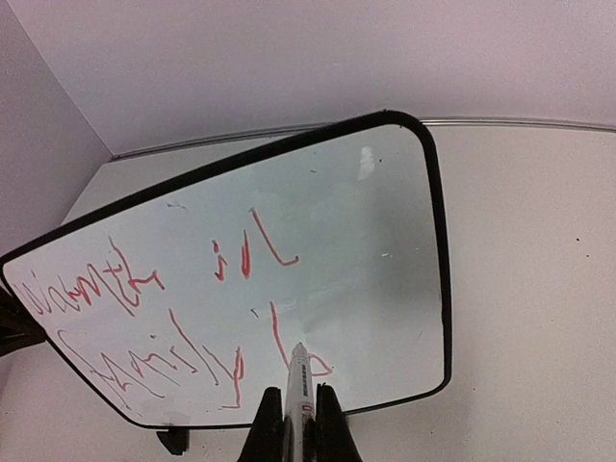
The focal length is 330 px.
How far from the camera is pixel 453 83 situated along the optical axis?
0.413 meters

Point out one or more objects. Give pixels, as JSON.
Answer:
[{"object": "marker", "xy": [298, 386]}]

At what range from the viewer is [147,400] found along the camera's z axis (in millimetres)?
235

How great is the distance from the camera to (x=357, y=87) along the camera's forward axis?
467 mm

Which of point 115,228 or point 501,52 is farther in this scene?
point 501,52

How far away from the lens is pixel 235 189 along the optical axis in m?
0.144

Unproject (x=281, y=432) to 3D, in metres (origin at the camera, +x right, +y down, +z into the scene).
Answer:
(-0.005, 0.050, 0.072)

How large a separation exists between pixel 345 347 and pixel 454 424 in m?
0.129

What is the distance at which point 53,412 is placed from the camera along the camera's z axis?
0.318 metres

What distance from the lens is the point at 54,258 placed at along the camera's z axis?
0.544 feet

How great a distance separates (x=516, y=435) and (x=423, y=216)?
20.9 centimetres

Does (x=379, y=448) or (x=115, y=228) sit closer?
(x=115, y=228)

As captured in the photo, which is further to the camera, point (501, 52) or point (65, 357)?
point (501, 52)

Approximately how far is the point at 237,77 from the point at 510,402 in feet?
1.861

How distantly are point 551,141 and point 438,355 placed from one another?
366 mm

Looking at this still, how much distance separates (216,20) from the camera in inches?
16.60

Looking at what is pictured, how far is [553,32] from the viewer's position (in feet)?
0.958

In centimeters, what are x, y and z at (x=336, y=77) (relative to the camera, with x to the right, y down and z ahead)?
(5.2, -23.2, 46.2)
